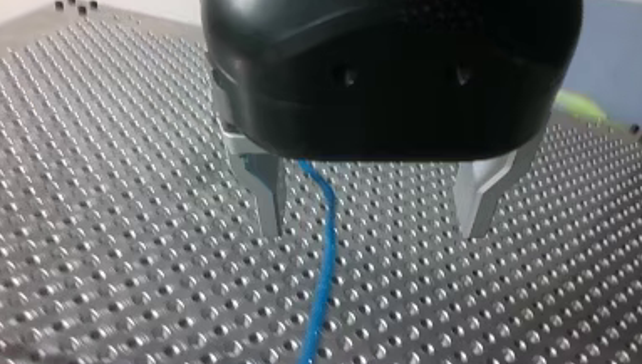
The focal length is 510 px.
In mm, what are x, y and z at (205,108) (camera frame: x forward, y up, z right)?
(505, 72, -113)

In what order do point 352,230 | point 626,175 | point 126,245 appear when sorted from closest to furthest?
point 126,245
point 352,230
point 626,175

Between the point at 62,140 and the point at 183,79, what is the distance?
0.165 metres

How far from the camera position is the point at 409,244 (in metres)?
0.381

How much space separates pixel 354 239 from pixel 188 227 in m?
0.120

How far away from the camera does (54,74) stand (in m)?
0.509

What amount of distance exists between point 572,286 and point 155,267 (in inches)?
11.65

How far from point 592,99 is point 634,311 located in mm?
491

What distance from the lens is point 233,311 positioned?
299 millimetres

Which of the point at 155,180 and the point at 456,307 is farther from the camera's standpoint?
the point at 155,180

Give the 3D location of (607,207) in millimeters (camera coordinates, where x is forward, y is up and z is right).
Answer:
(482, -24, 274)

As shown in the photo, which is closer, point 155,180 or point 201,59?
point 155,180

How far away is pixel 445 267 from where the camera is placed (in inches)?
14.38

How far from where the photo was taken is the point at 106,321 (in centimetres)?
27.9

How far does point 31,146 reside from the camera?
40.2 centimetres

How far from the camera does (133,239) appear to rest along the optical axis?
1.099 ft

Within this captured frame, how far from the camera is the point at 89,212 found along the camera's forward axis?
35.0 cm
